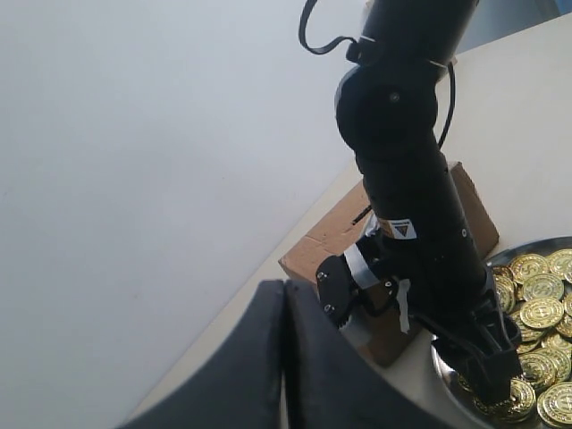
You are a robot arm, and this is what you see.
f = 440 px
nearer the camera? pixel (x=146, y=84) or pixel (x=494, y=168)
pixel (x=494, y=168)
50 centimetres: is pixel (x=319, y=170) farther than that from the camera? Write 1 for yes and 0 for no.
1
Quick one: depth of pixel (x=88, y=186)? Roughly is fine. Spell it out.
sixty-six centimetres
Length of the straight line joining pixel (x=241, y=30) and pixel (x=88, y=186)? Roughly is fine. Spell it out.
thirty-nine centimetres
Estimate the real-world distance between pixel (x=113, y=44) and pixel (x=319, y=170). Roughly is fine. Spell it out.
forty-four centimetres
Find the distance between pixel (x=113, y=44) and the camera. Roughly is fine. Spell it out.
sixty-eight centimetres
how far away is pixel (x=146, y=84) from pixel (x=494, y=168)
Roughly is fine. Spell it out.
fifty-four centimetres
